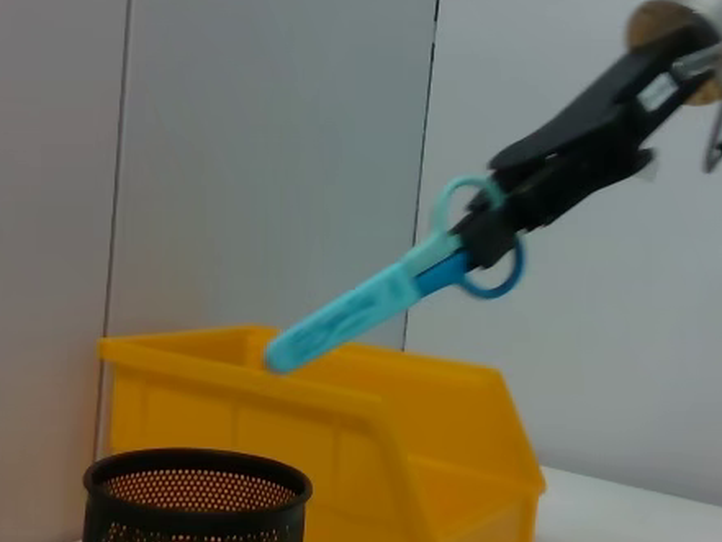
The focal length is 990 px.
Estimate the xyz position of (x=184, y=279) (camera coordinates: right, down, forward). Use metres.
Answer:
(-0.113, 0.005, 0.635)

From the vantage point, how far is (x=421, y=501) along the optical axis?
455 millimetres

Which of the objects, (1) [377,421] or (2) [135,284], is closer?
(1) [377,421]

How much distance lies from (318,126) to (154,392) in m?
0.290

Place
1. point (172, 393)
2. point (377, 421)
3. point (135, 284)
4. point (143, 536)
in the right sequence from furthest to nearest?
point (135, 284), point (172, 393), point (377, 421), point (143, 536)

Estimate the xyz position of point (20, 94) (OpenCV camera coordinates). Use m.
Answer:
(-0.173, -0.090, 0.508)

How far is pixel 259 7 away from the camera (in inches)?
26.42

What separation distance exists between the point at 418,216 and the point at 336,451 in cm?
46.4

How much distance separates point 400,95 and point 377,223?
112 mm

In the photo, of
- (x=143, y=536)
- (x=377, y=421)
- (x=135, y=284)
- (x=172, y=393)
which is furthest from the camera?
(x=135, y=284)

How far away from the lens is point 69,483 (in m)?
0.572

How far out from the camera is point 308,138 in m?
0.741

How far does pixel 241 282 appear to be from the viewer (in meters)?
0.691

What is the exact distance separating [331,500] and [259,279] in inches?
10.16

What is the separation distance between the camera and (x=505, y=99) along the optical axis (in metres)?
0.874

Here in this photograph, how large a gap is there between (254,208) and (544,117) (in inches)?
11.78

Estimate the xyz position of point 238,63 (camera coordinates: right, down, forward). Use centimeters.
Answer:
(-8.1, -13.7, 65.7)

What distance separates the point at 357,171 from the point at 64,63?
1.054 ft

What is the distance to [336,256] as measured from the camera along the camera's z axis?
2.620 ft

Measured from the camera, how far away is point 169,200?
61.5 cm

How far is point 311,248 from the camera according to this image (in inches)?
30.11

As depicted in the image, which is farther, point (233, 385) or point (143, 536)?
point (233, 385)
